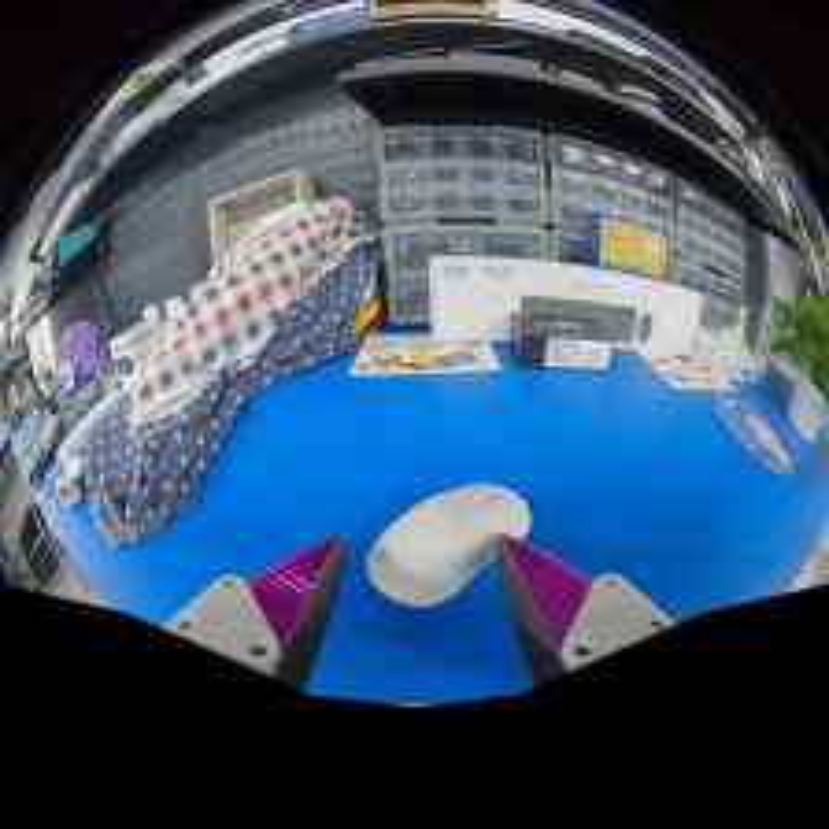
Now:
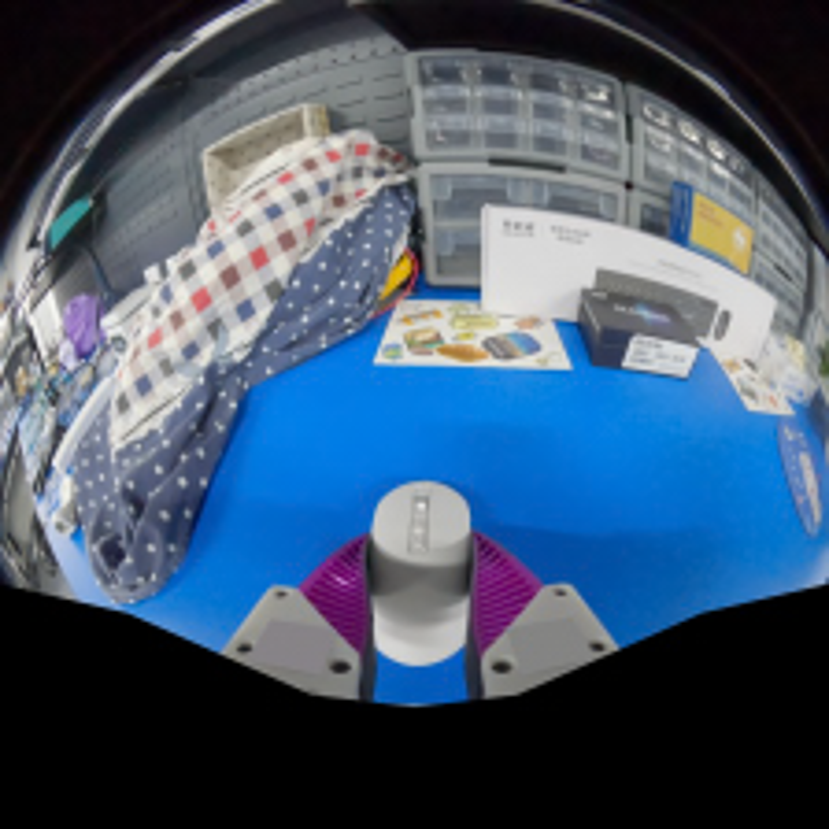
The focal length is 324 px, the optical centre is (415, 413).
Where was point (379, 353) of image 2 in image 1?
[352, 368]
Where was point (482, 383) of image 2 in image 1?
[430, 382]
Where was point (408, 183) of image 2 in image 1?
[375, 242]
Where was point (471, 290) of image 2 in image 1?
[424, 327]
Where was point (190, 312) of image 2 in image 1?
[212, 325]
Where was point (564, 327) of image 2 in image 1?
[500, 348]
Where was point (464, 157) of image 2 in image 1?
[417, 219]
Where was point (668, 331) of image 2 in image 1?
[581, 333]
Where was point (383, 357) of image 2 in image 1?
[355, 370]
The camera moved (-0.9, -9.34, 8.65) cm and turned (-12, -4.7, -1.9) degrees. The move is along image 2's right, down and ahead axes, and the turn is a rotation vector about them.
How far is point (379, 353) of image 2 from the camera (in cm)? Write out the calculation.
In image 1: (352, 368)
Lens distortion: small
Without the rotation = (352, 368) rotated by (12, 4.7, 1.9) degrees = (379, 295)
Disparity in y = 295 - 353 = -58 px
Pixels from centre = 295 - 413 = -118 px
Depth = (focal length * move down - pixels from centre * move ahead) / disparity = (324 * (-9.34) - (-118) * 8.65) / (-58) = (-3026.16 - (-1020.7)) / (-58) = -2005.46 / (-58) = 34.6 cm
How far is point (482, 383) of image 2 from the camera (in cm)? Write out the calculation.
In image 1: (430, 382)
Lens distortion: small
Without the rotation = (430, 382) rotated by (12, 4.7, 1.9) degrees = (460, 312)
Disparity in y = 312 - 383 = -71 px
Pixels from centre = 312 - 413 = -101 px
Depth = (focal length * move down - pixels from centre * move ahead) / disparity = (324 * (-9.34) - (-101) * 8.65) / (-71) = (-3026.16 - (-873.65)) / (-71) = -2152.51 / (-71) = 30.3 cm
